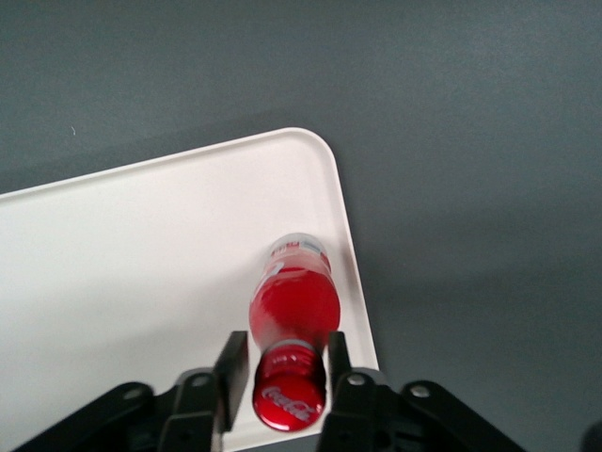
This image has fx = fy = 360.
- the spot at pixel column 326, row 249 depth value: 30.6 centimeters.
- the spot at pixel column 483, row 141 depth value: 30.2 centimeters.
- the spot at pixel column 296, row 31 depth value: 28.3 centimeters.
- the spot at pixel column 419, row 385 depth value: 10.2 centimeters.
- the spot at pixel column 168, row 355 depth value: 31.5 centimeters.
